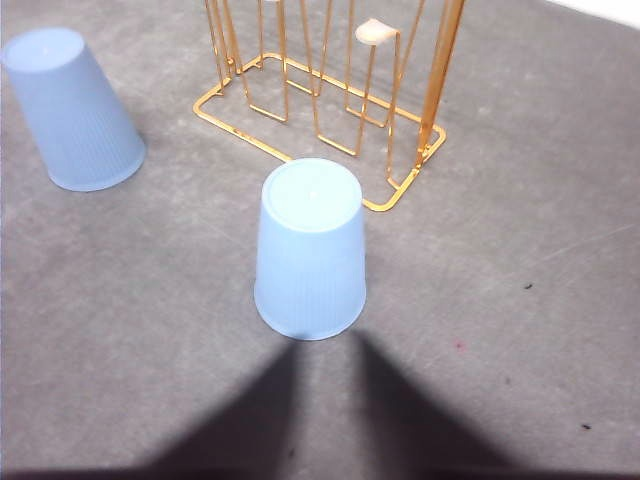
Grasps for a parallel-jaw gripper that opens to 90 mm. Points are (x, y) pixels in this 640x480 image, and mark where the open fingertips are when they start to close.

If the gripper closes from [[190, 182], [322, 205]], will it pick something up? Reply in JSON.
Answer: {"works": false, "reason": "finger_hits_object"}

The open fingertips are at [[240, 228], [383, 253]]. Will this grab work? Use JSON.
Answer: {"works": true}

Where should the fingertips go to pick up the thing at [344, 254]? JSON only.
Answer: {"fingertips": [[243, 236], [379, 239]]}

